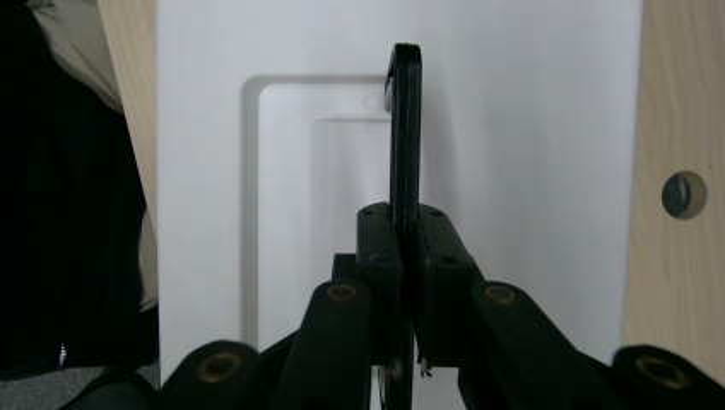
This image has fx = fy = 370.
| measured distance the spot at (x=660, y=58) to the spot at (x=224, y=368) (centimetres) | 47.6 |
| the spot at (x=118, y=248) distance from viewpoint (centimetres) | 40.5 |
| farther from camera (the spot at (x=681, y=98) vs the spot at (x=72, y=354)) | spot at (x=72, y=354) |
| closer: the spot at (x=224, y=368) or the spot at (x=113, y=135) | spot at (x=224, y=368) |
